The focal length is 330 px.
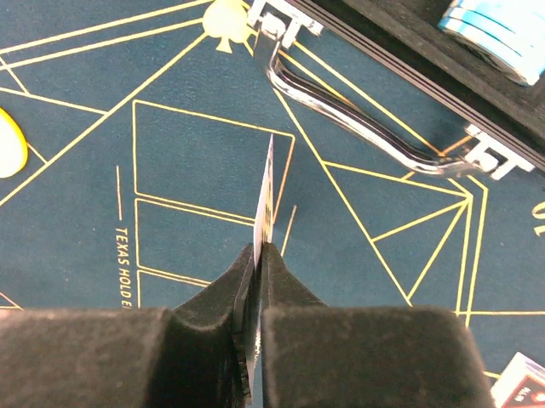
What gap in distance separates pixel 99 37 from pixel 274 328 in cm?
18.3

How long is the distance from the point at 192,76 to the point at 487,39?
0.415 ft

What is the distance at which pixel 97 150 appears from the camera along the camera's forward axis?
7.69 inches

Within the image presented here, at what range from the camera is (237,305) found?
8.1cm

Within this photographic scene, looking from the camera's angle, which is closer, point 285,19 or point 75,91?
point 285,19

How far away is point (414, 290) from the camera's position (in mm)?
223

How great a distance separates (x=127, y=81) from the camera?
6.77 inches

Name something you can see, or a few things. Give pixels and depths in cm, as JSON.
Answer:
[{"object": "mat", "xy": [366, 256], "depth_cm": 21.3}]

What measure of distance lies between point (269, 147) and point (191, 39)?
0.212ft

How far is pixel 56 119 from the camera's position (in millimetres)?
188

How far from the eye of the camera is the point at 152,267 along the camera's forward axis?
9.49 inches

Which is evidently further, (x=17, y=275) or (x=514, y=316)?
(x=17, y=275)

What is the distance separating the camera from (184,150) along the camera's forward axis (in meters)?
0.189

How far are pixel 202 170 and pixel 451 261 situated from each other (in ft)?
0.536

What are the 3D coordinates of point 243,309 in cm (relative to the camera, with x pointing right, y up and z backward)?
(-0.8, -2.5, -8.0)

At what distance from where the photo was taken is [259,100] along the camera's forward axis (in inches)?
6.68

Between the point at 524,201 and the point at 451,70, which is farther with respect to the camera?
the point at 524,201

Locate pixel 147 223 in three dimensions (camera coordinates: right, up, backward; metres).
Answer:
(-0.084, -0.012, -0.220)
